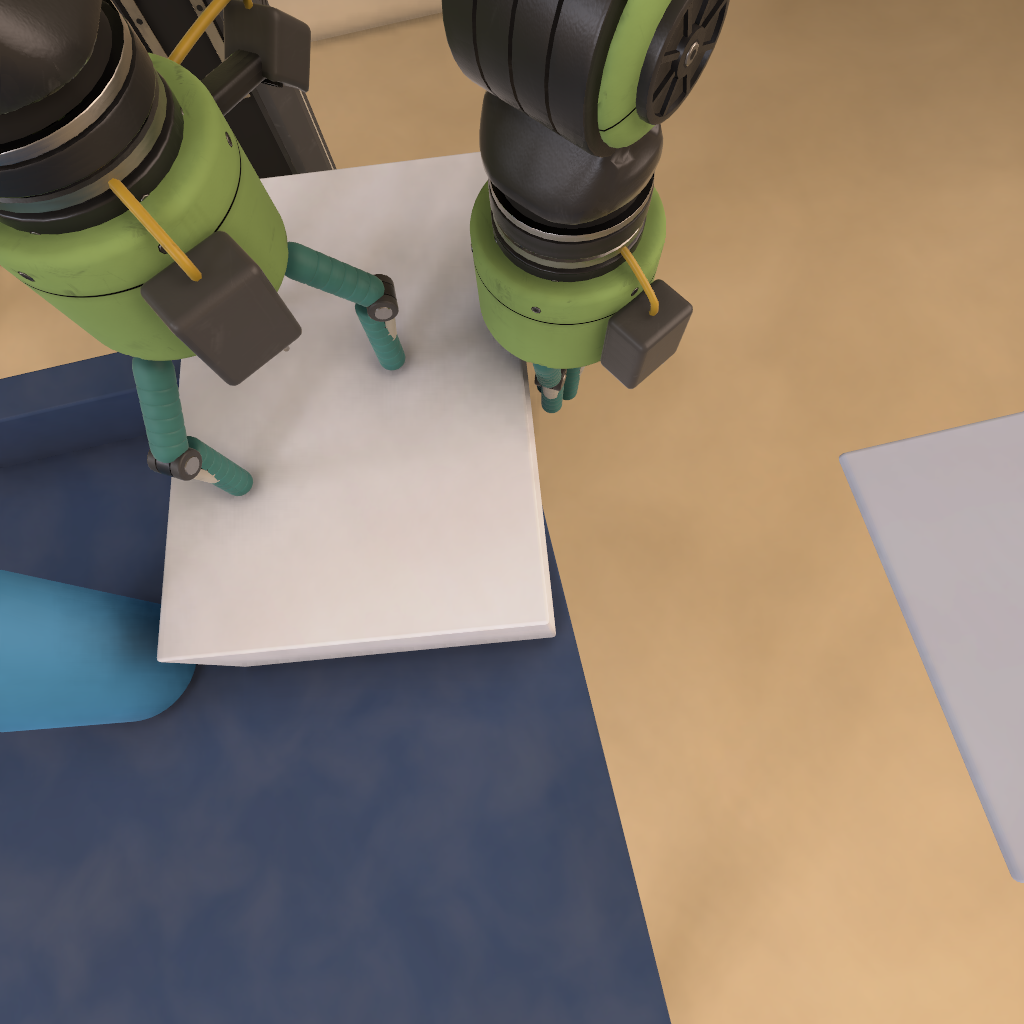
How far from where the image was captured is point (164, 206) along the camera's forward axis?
6.61 inches

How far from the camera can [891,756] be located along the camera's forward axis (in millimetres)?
991

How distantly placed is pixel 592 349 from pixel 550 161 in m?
0.090

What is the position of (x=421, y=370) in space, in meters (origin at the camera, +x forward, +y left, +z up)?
(0.313, 0.048, 0.074)

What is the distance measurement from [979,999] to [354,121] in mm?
2090

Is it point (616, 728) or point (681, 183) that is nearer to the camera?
point (616, 728)

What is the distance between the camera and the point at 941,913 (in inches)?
36.40

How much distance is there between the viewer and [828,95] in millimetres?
1394

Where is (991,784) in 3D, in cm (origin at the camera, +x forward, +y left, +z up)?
(23.3, -18.8, -10.7)

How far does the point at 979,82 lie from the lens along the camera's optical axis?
1378 millimetres

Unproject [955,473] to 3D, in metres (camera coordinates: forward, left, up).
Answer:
(0.269, -0.201, 0.017)

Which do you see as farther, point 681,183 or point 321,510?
point 681,183

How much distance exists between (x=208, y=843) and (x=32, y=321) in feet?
4.949

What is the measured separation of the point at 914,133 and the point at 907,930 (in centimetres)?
159.5

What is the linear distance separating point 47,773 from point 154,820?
72 millimetres

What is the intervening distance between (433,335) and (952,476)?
25.8 cm

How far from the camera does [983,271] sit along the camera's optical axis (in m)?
1.238

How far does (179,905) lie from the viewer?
31.7cm

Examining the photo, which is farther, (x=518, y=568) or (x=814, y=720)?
(x=814, y=720)

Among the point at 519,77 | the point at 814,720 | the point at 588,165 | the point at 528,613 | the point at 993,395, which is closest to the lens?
the point at 519,77

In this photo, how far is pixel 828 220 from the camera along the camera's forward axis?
4.253 ft

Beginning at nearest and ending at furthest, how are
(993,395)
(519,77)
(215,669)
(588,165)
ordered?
1. (519,77)
2. (588,165)
3. (215,669)
4. (993,395)

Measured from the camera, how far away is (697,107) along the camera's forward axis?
1.408 m
